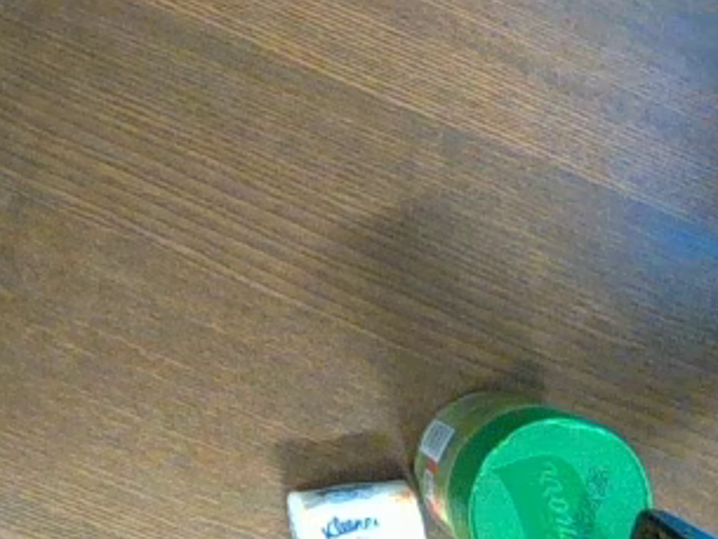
viewer distance to point (173, 41) - 34.9 centimeters.
camera depth of point (453, 396) - 36.1 centimeters.
depth at point (514, 394) - 36.5 centimeters.
point (60, 257) camera depth - 33.4 centimeters.
depth of point (88, 413) - 33.2 centimeters.
point (627, 530) distance to camera - 28.3 centimeters.
point (60, 257) to point (514, 394) straight line - 21.8 centimeters.
point (173, 41) to point (67, 347) dist - 15.0 centimeters.
